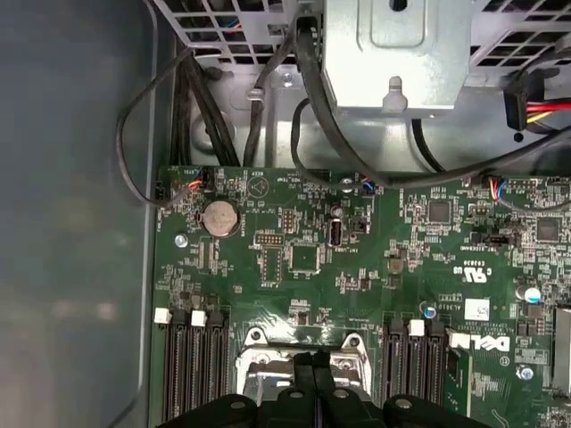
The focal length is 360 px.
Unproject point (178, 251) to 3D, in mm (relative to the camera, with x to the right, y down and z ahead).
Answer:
(-62, 19, 207)

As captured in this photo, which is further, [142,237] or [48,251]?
[142,237]

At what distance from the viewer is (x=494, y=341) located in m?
0.193

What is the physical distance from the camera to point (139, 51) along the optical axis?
18.6 cm

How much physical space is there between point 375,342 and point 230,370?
8.4 centimetres

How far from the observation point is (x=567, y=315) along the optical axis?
18.1cm

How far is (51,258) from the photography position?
130 mm

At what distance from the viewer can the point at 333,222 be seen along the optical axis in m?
0.190

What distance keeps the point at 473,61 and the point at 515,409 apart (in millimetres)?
194

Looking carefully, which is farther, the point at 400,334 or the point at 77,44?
the point at 400,334

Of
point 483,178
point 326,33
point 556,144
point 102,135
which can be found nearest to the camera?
point 326,33

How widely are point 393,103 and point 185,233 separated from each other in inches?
5.43

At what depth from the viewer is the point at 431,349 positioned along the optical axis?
0.188 metres

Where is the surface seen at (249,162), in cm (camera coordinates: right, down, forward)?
(-2.1, -3.4, 21.4)

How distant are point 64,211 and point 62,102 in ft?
0.136

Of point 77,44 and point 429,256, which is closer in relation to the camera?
point 77,44

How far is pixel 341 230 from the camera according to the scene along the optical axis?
191 millimetres

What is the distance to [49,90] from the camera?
127mm

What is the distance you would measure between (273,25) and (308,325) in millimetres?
158

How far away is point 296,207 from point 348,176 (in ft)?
0.112

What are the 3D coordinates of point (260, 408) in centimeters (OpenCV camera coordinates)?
(-0.7, 5.4, 9.9)

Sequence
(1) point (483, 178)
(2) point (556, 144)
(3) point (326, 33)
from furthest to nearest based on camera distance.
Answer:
1. (2) point (556, 144)
2. (1) point (483, 178)
3. (3) point (326, 33)

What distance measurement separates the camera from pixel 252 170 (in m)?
0.204
